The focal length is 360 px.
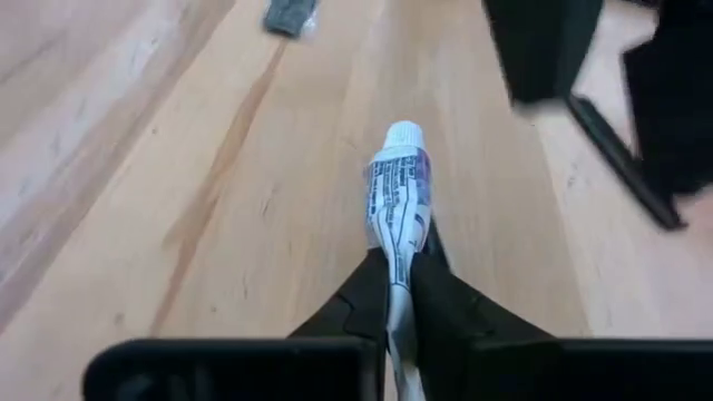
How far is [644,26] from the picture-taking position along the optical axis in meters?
0.41

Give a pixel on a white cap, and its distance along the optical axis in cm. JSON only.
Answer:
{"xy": [403, 136], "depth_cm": 12.2}

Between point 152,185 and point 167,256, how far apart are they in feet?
0.12

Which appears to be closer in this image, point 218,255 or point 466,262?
point 218,255

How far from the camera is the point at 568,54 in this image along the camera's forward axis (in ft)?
0.23

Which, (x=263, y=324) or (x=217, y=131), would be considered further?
(x=217, y=131)

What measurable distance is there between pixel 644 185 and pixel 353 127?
0.20 m

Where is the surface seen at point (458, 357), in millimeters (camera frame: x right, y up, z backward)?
(17, -26, -63)

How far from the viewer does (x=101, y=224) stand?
148mm

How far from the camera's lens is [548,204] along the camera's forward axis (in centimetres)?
21.5

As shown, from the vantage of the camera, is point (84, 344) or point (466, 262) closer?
point (84, 344)

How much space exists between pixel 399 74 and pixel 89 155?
0.615ft

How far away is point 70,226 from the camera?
0.473 ft

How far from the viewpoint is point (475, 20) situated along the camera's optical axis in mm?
326

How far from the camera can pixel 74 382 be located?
0.12 metres

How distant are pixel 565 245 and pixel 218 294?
0.18 meters

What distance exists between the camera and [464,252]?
182mm

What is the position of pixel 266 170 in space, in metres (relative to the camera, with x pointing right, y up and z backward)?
(-0.047, 0.017, -0.181)
